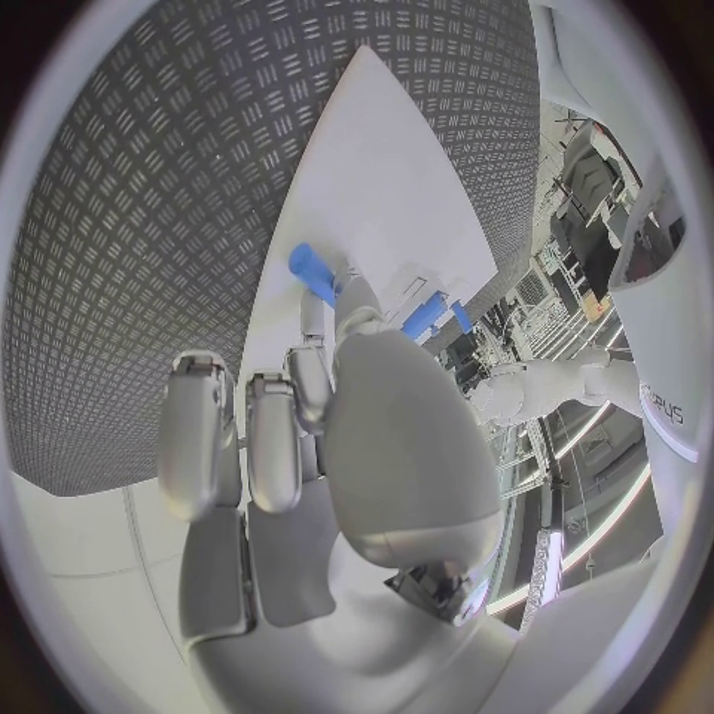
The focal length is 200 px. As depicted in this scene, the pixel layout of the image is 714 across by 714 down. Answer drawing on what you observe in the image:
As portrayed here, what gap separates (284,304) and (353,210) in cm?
6.2

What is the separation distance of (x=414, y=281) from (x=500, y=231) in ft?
0.513

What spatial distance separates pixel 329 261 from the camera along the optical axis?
0.371 ft

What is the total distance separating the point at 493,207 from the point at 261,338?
0.753ft

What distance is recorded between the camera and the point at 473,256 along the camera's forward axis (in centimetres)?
20.4

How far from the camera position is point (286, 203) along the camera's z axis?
7.5 cm

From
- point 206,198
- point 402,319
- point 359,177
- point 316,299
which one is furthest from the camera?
point 402,319

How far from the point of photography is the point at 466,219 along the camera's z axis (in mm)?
141

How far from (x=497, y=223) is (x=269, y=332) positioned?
252mm

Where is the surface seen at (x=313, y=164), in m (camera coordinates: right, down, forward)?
(-0.015, -0.063, 0.066)

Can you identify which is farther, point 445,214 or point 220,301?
point 445,214

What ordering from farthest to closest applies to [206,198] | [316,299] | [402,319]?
1. [402,319]
2. [316,299]
3. [206,198]

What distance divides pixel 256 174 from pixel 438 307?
0.580 feet

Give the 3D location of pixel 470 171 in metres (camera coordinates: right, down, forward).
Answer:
(0.085, -0.104, 0.102)

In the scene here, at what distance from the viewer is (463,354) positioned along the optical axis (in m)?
1.557

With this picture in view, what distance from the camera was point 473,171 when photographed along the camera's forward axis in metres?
0.102

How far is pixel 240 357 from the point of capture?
0.474 ft

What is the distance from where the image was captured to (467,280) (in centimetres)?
25.2

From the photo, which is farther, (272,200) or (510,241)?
(510,241)

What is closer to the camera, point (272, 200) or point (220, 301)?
point (272, 200)

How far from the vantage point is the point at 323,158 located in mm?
66

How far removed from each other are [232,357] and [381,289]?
5.08 inches

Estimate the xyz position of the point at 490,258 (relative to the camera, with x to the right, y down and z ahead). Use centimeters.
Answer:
(20.6, -11.6, 23.8)
